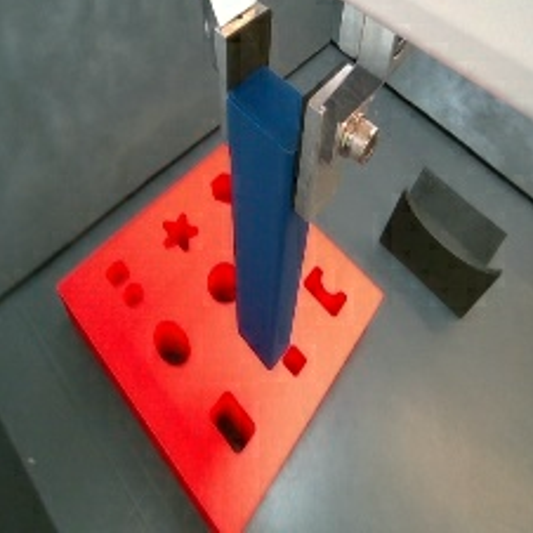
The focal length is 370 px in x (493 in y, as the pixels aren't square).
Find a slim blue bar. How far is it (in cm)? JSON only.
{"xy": [265, 112], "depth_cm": 13.1}
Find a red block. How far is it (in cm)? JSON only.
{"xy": [156, 303], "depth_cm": 34.6}
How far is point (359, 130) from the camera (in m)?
0.11
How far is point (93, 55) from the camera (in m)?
0.42
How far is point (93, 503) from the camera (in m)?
0.31
